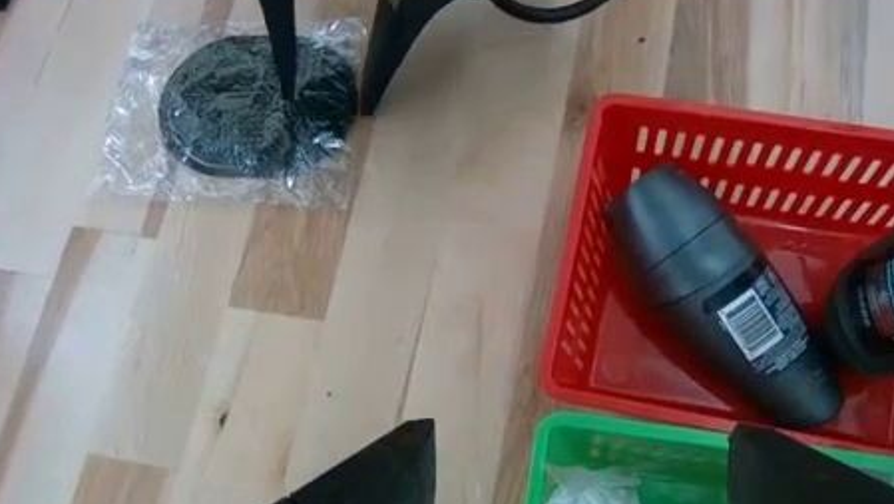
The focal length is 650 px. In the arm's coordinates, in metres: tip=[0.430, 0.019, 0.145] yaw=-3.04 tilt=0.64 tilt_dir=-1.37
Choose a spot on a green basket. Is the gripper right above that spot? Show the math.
Green basket: at (671, 457)
Where the gripper would land: (577, 473)
Gap right in the picture ~ 0.032 m
Gap up in the picture ~ 0.008 m
Picture right, in the arm's axes = (cos(yaw), sin(yaw)) = (cos(-3.04), sin(-3.04)) = (-0.995, -0.101)
Picture up, in the arm's axes = (-sin(yaw), cos(yaw)) = (0.101, -0.995)
Move = gap right * picture right + gap up * picture up = 0.032 * (-0.995, -0.101) + 0.008 * (0.101, -0.995) = (-0.031, -0.011) m
Target = tip + move = (0.430, 0.019) + (-0.031, -0.011) = (0.399, 0.008) m
Distance to move = sqrt((-0.031)**2 + (-0.011)**2) = 0.033 m
Lined up (within 0.02 m)? 0.033 >= 0.02, so no
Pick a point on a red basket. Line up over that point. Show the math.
Red basket: at (823, 182)
Where the gripper would land: (577, 473)
Gap right in the picture ~ 0.097 m
Gap up in the picture ~ 0.112 m
Picture right, in the arm's axes = (cos(yaw), sin(yaw)) = (cos(-3.04), sin(-3.04)) = (-0.995, -0.101)
Picture up, in the arm's axes = (-sin(yaw), cos(yaw)) = (0.101, -0.995)
Move = gap right * picture right + gap up * picture up = 0.097 * (-0.995, -0.101) + 0.112 * (0.101, -0.995) = (-0.085, -0.121) m
Target = tip + move = (0.430, 0.019) + (-0.085, -0.121) = (0.345, -0.102) m
Distance to move = sqrt((-0.085)**2 + (-0.121)**2) = 0.148 m
Lined up before the move (within 0.02 m)? 0.148 >= 0.02, so no
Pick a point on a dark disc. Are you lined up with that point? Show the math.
Dark disc: at (243, 134)
Where the gripper would land: (577, 473)
Gap right in the picture ~ -0.151 m
Gap up in the picture ~ 0.158 m
Picture right, in the arm's axes = (cos(yaw), sin(yaw)) = (cos(-3.04), sin(-3.04)) = (-0.995, -0.101)
Picture up, in the arm's axes = (-sin(yaw), cos(yaw)) = (0.101, -0.995)
Move = gap right * picture right + gap up * picture up = -0.151 * (-0.995, -0.101) + 0.158 * (0.101, -0.995) = (0.166, -0.142) m
Target = tip + move = (0.430, 0.019) + (0.166, -0.142) = (0.596, -0.123) m
Distance to move = sqrt(0.166**2 + (-0.142)**2) = 0.218 m
Lined up (within 0.02 m)? 0.218 >= 0.02, so no
